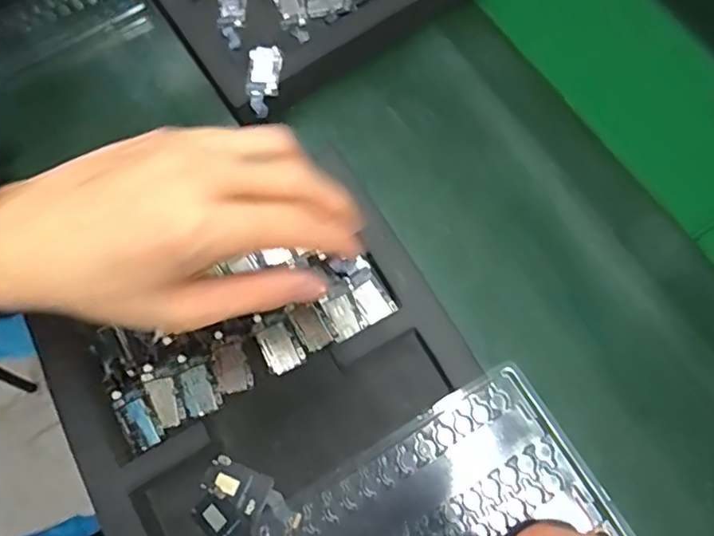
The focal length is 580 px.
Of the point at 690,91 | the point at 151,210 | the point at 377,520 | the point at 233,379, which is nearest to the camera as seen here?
the point at 151,210

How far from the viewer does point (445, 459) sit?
31.2cm

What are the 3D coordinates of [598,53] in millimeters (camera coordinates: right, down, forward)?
(195, -173, 452)

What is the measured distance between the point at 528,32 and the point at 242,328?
1.077ft

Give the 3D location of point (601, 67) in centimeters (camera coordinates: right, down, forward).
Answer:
(19.5, -16.0, 44.7)

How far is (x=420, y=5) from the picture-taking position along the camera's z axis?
16.74 inches

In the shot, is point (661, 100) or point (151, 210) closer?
point (151, 210)

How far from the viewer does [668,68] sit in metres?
0.44

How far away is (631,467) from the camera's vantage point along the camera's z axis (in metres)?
0.34

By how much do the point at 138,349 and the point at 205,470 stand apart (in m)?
0.09

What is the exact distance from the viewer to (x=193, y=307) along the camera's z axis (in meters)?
0.25

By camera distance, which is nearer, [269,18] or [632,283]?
[632,283]

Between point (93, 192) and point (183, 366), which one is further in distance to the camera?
point (183, 366)

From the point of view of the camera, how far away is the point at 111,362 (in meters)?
0.37

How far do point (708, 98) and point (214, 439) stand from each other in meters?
0.43

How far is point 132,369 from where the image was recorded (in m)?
0.37

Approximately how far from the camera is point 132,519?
1.045ft

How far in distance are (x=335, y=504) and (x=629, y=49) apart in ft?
1.32

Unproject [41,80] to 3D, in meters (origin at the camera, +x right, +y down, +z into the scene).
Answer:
(-0.248, -0.148, 0.476)

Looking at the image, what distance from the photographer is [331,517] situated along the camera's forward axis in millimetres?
310

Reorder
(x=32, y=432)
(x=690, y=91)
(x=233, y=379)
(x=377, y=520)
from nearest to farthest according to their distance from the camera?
(x=377, y=520) < (x=233, y=379) < (x=690, y=91) < (x=32, y=432)

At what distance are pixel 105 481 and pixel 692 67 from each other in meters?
0.49

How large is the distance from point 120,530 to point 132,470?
1.18 inches
